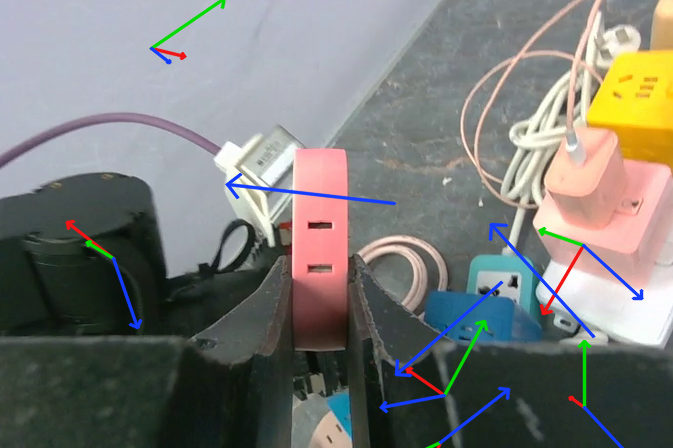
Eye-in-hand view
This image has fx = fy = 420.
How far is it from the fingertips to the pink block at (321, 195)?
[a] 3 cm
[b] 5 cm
[a]
